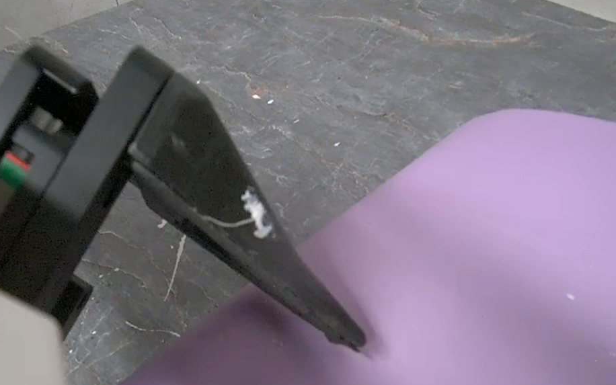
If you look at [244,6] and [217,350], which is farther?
[244,6]

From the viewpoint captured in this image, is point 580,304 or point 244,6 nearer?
point 580,304

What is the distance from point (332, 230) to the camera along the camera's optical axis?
168mm

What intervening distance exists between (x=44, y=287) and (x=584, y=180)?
0.566 feet

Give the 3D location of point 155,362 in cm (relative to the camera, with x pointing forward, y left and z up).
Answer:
(12.7, 4.7, -4.8)

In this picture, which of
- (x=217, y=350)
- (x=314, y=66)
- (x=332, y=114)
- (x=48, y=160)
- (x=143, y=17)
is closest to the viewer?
(x=48, y=160)

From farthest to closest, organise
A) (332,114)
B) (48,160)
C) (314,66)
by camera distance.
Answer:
1. (314,66)
2. (332,114)
3. (48,160)

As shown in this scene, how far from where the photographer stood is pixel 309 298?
0.372 ft

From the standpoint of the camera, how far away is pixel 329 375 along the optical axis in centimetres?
12.7

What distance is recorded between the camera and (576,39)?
1.385 ft

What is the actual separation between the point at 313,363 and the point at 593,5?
45.8 cm

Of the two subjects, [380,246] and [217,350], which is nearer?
[217,350]

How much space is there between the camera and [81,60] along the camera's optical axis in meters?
0.433

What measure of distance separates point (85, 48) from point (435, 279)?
434 mm

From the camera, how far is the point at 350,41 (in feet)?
1.432

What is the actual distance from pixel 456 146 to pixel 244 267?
11.8 centimetres

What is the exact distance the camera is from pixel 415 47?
1.390 ft

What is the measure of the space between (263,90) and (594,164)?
0.826 ft

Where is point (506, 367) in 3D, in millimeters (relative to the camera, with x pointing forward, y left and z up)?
(130, -52, -45)

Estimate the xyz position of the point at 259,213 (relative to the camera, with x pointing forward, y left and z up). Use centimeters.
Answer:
(10.4, 1.2, -0.5)

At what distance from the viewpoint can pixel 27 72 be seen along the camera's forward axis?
0.087 meters

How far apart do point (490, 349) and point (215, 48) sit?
1.229 ft

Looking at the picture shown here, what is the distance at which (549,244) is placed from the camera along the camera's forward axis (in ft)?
0.524
